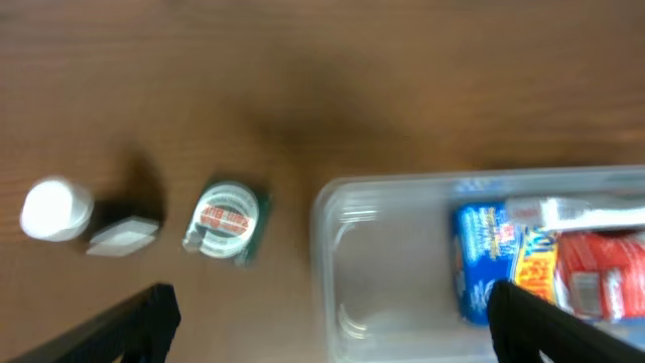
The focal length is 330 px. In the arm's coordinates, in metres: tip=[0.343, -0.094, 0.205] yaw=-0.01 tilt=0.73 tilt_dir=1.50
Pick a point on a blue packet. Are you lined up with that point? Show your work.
Blue packet: pixel (482, 264)
Spot straight below the gripper: (311, 281)
Error right in the image: about 0.144 m
Error up in the image: about 0.015 m
Image right, in the arm's axes = (cos(yaw), sin(yaw)) = (cos(-0.01), sin(-0.01)) = (1.000, -0.010)
Image up, in the arm's axes = (-sin(yaw), cos(yaw)) = (0.010, 1.000)
Move = error right * image right + error up * image up = 0.144 * (1.000, -0.010) + 0.015 * (0.010, 1.000) = (0.144, 0.014) m
Goal = tip + move = (0.343, -0.094) + (0.144, 0.014) = (0.487, -0.080) m
Distance to move = sqrt(0.144^2 + 0.014^2) = 0.145 m
Lined up (within 0.02 m)? 0.145 >= 0.02, so no
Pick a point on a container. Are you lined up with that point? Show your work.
Container: pixel (392, 263)
Spot straight below the gripper: (311, 281)
Error right in the image: about 0.075 m
Error up in the image: about 0.017 m
Image right, in the arm's axes = (cos(yaw), sin(yaw)) = (cos(-0.01), sin(-0.01)) = (1.000, -0.010)
Image up, in the arm's axes = (-sin(yaw), cos(yaw)) = (0.010, 1.000)
Move = error right * image right + error up * image up = 0.075 * (1.000, -0.010) + 0.017 * (0.010, 1.000) = (0.075, 0.016) m
Goal = tip + move = (0.343, -0.094) + (0.075, 0.016) = (0.418, -0.078) m
Distance to move = sqrt(0.075^2 + 0.016^2) = 0.077 m
Lined up (within 0.02 m)? 0.077 >= 0.02, so no
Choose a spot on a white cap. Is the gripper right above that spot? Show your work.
White cap: pixel (55, 210)
Spot straight below the gripper: (311, 281)
Error right in the image: about -0.161 m
Error up in the image: about 0.042 m
Image right, in the arm's axes = (cos(yaw), sin(yaw)) = (cos(-0.01), sin(-0.01)) = (1.000, -0.010)
Image up, in the arm's axes = (-sin(yaw), cos(yaw)) = (0.010, 1.000)
Move = error right * image right + error up * image up = -0.161 * (1.000, -0.010) + 0.042 * (0.010, 1.000) = (-0.161, 0.044) m
Goal = tip + move = (0.343, -0.094) + (-0.161, 0.044) = (0.182, -0.050) m
Distance to move = sqrt((-0.161)^2 + 0.044^2) = 0.167 m
Lined up (within 0.02 m)? 0.167 >= 0.02, so no
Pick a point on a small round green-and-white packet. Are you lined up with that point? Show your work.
Small round green-and-white packet: pixel (227, 219)
Spot straight below the gripper: (311, 281)
Error right in the image: about -0.076 m
Error up in the image: about 0.052 m
Image right, in the arm's axes = (cos(yaw), sin(yaw)) = (cos(-0.01), sin(-0.01)) = (1.000, -0.010)
Image up, in the arm's axes = (-sin(yaw), cos(yaw)) = (0.010, 1.000)
Move = error right * image right + error up * image up = -0.076 * (1.000, -0.010) + 0.052 * (0.010, 1.000) = (-0.075, 0.053) m
Goal = tip + move = (0.343, -0.094) + (-0.075, 0.053) = (0.268, -0.041) m
Distance to move = sqrt((-0.075)^2 + 0.053^2) = 0.092 m
Lined up (within 0.02 m)? 0.092 >= 0.02, so no
